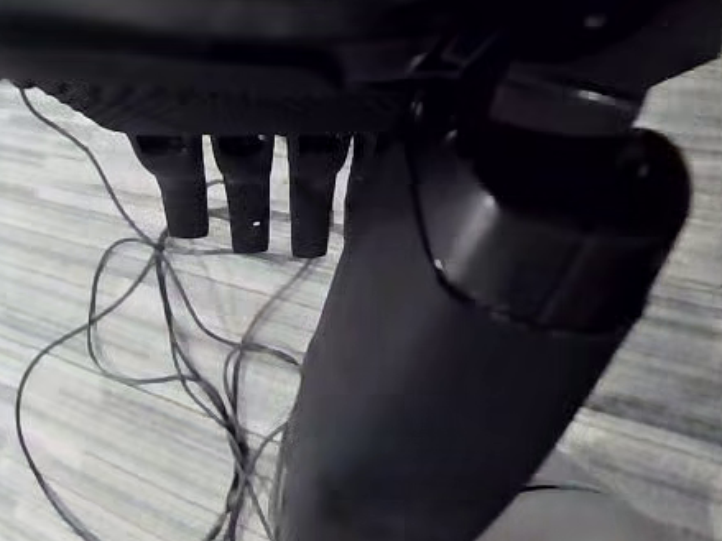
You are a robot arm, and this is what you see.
The distance from the camera to the spot at pixel column 286, row 374 is 0.706 metres.
The spot at pixel column 430, row 525 has a depth from the camera of 0.091 metres.
Seen from the camera, the spot at pixel column 245, row 364 lies further off than the spot at pixel column 614, row 522 by about 0.544 metres.
The spot at pixel column 20, row 189 appears at a camera distance of 0.911 metres.
